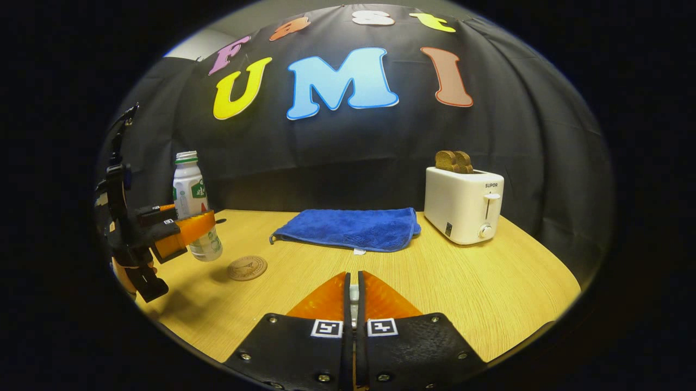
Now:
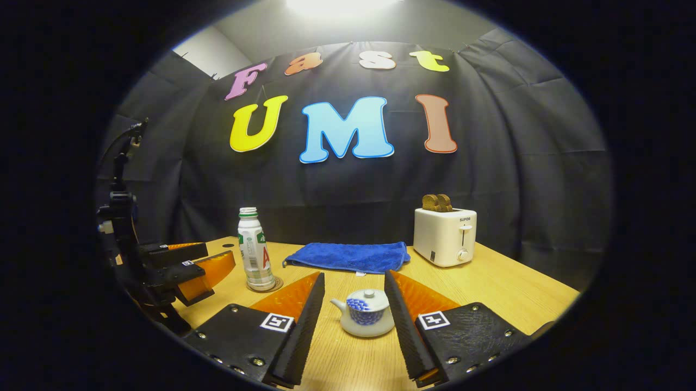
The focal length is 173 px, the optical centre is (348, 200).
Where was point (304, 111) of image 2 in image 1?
[290, 67]
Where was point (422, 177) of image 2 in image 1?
[433, 133]
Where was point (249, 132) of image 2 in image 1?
[232, 98]
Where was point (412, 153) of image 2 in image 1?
[420, 106]
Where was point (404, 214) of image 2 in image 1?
[413, 175]
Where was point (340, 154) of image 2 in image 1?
[333, 106]
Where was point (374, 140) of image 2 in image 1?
[374, 89]
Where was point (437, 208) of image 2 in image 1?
[455, 168]
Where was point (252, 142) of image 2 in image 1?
[234, 107]
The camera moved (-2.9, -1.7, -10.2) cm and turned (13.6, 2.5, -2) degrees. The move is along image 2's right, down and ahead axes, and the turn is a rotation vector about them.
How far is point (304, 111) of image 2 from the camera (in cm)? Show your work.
In image 1: (290, 67)
Lens distortion: too large to triangulate
Depth ≈ 67.8 cm
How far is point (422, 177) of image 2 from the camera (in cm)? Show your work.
In image 1: (433, 133)
Lens distortion: too large to triangulate
Depth ≈ 64.1 cm
